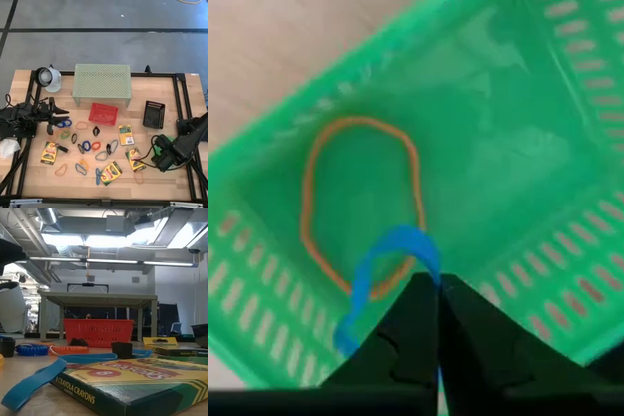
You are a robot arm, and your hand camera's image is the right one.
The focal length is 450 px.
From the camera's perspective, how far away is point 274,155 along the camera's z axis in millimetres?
158

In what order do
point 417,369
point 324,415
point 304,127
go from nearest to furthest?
point 324,415 < point 417,369 < point 304,127

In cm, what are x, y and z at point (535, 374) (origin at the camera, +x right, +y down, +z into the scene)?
(1.6, 2.3, 6.2)

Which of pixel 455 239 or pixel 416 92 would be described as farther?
pixel 455 239

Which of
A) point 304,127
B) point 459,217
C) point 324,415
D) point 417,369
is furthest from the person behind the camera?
point 459,217

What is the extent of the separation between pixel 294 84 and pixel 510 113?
0.258 ft

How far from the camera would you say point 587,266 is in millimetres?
165

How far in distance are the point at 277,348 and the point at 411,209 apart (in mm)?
70

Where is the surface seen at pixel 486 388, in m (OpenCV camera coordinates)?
(0.010, 0.027, 0.066)

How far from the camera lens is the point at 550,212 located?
0.186 metres

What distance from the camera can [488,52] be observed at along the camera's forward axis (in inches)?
6.37

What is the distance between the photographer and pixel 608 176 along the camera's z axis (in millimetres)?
184

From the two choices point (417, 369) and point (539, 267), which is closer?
point (417, 369)

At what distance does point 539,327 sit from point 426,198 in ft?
0.202

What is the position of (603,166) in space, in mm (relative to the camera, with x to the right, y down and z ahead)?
(74, -16, 183)

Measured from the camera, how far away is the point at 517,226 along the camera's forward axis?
0.607 ft

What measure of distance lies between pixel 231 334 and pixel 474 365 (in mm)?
78

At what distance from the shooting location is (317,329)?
163mm

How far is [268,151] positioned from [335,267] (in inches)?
2.00

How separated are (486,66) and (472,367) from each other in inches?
4.68

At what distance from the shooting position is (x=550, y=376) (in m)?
0.062

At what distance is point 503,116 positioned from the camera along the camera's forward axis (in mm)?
170
